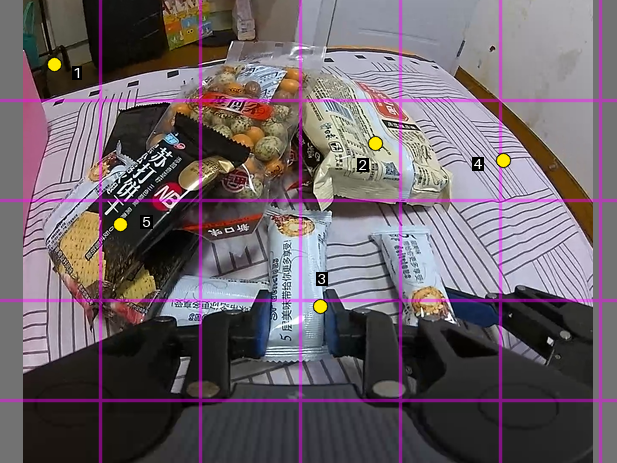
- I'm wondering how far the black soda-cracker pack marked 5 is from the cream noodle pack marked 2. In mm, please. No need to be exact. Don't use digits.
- one hundred ninety millimetres
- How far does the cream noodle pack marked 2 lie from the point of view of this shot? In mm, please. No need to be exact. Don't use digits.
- two hundred forty millimetres
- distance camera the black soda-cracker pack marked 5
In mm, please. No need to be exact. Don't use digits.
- one hundred fifty millimetres
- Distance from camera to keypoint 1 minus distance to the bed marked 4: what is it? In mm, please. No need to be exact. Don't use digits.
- six hundred seventy-nine millimetres
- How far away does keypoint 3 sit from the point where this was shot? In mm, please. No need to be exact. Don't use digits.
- one hundred forty-three millimetres
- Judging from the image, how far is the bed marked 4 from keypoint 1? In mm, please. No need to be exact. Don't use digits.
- one thousand seven hundred eighty-six millimetres
